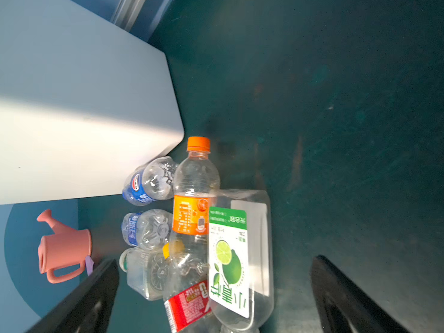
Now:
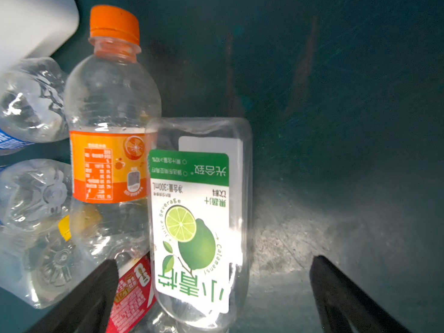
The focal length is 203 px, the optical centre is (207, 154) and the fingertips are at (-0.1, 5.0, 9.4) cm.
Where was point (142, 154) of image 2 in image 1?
[206, 208]
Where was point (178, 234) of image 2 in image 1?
[222, 259]
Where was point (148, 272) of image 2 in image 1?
[206, 286]
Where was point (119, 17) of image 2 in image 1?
[201, 140]
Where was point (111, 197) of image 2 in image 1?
[189, 231]
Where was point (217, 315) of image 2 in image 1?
[242, 319]
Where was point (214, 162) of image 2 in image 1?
[239, 215]
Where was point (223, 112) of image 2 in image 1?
[253, 186]
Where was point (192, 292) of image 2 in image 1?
[228, 300]
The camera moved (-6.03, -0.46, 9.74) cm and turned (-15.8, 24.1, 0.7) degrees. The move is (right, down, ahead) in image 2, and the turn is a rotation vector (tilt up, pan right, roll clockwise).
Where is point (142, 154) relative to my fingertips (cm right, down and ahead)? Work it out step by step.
Match in image 1: (206, 208)
Lens distortion: small
Corrected for the turn = (206, 208) rotated by (15.8, -24.1, -0.7) degrees = (117, 153)
Disparity in x = 117 - 142 = -25 px
Pixels from centre = 117 - 207 = -90 px
Depth = (focal length · move right - pixels from centre · move ahead) / disparity = (203 · (-6.03) - (-90) · 9.74) / (-25) = (-1224.09 - (-876.6)) / (-25) = -347.49 / (-25) = 13.9 cm
Right of the camera = (x - centre x) · depth / focal length = (142 - 207) · 13.9 / 203 = -4.5 cm
Down from the camera = (y - centre y) · depth / focal length = (154 - 154) · 13.9 / 203 = 0.0 cm
Offset = (right, down, depth) - fingertips = (-4.5, 0.0, 13.9) - (-0.1, 5.0, 9.4) = (-4.4, -5.0, 4.5) cm
Between the fingers? no
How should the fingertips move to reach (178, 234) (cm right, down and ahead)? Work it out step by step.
Match in image 1: (222, 259)
Lens distortion: small
Corrected for the turn = (222, 259) rotated by (15.8, -24.1, -0.7) degrees = (137, 199)
Disparity in x = 137 - 178 = -41 px
Pixels from centre = 137 - 207 = -70 px
Depth = (focal length · move right - pixels from centre · move ahead) / disparity = (203 · (-6.03) - (-70) · 9.74) / (-41) = (-1224.09 - (-681.8)) / (-41) = -542.29 / (-41) = 13.2 cm
Right of the camera ≈ -1.9 cm
Down from the camera ≈ 4.8 cm
Offset = (right, down, depth) - fingertips = (-1.9, 4.8, 13.2) - (-0.1, 5.0, 9.4) = (-1.8, -0.2, 3.8) cm
Between the fingers? no
